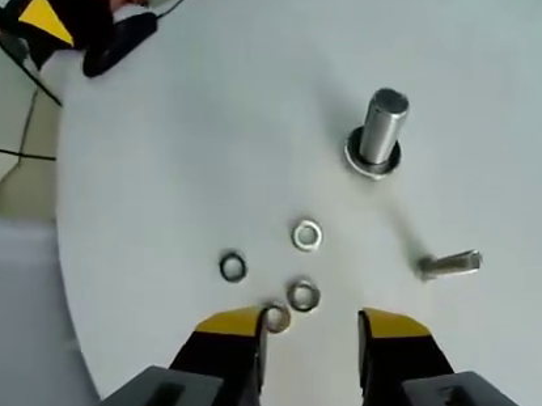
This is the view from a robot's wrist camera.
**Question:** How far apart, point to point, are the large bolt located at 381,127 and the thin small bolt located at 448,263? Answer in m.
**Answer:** 0.074 meters

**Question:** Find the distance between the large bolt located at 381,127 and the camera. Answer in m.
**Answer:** 0.122 meters

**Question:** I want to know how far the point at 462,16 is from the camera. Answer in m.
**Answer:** 0.205 meters

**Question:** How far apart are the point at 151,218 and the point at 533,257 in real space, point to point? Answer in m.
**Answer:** 0.283 meters

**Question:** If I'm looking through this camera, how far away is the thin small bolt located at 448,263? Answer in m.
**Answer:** 0.111 meters

